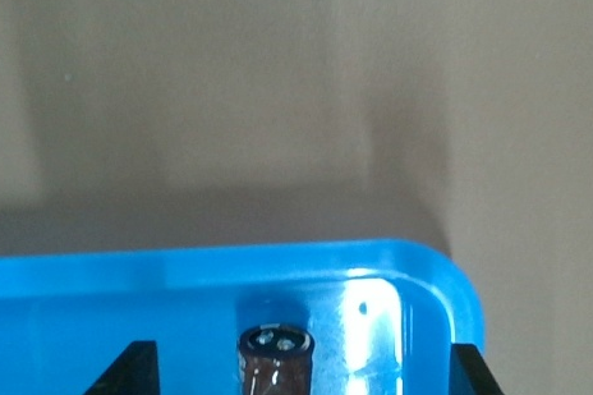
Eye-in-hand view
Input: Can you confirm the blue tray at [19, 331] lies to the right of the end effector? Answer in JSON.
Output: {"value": false}
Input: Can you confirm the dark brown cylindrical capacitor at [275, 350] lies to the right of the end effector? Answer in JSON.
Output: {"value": false}
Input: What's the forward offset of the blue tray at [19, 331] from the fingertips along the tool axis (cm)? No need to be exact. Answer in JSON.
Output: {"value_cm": 3}
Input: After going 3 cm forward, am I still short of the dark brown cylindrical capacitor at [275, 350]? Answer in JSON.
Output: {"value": false}
